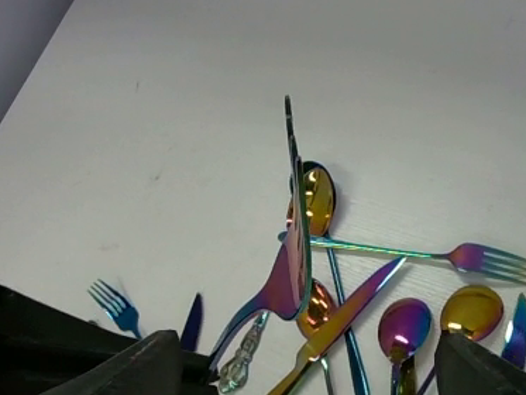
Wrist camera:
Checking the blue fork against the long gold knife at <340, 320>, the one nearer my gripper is the long gold knife.
